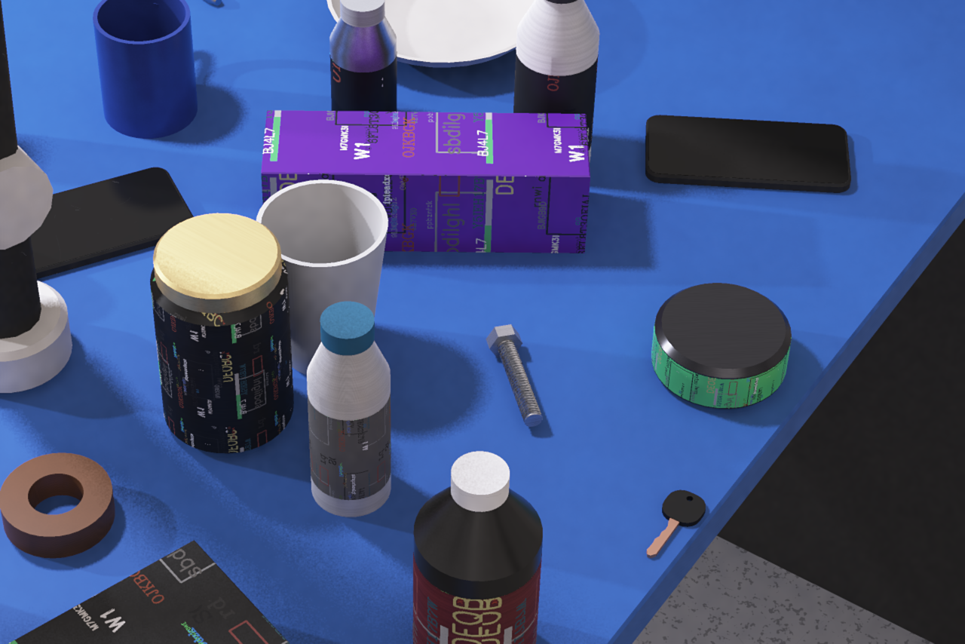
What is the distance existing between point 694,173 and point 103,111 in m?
0.416

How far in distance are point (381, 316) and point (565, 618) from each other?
26.8 cm

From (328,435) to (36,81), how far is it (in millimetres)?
470

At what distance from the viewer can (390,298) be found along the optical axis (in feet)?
4.804

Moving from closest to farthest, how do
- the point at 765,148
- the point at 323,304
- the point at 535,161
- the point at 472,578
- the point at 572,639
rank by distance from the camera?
the point at 472,578 < the point at 572,639 < the point at 323,304 < the point at 535,161 < the point at 765,148

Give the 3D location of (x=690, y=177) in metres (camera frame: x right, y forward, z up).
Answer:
(0.142, 1.548, 0.099)

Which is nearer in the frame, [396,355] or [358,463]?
[358,463]

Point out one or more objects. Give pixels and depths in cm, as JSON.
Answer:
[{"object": "cup", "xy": [323, 237], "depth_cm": 140.9}]

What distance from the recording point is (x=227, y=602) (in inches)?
47.69

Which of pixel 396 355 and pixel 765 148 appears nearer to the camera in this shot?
pixel 396 355

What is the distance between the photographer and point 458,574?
45.81 inches

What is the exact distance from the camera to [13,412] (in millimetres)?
1383

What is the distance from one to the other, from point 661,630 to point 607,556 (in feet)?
3.690

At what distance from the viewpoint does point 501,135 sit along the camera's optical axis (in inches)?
58.29

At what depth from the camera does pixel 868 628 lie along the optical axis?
7.946 ft

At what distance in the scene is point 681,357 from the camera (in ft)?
4.539

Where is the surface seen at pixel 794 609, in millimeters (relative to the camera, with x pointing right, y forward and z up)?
(336, 2438, -310)

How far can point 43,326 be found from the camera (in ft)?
4.551
